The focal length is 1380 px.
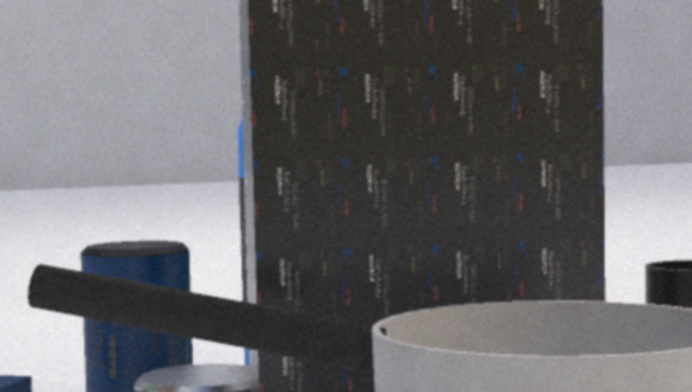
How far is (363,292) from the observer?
783mm

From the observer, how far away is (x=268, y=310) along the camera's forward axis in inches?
25.70

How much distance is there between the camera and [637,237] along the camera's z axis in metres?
2.13

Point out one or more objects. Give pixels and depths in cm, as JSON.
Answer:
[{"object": "box", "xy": [412, 144], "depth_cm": 78.3}]

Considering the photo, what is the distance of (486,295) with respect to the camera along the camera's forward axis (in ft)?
2.61

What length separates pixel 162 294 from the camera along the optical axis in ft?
2.15

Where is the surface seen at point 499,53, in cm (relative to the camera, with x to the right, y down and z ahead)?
(8.7, -8.1, 78.9)

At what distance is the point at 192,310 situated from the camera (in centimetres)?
65.2

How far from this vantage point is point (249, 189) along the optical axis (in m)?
0.79

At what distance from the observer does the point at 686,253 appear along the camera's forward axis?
186.9 cm

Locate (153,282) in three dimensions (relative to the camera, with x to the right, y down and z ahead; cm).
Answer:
(-12.7, 5.7, 91.4)

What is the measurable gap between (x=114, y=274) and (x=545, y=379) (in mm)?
424
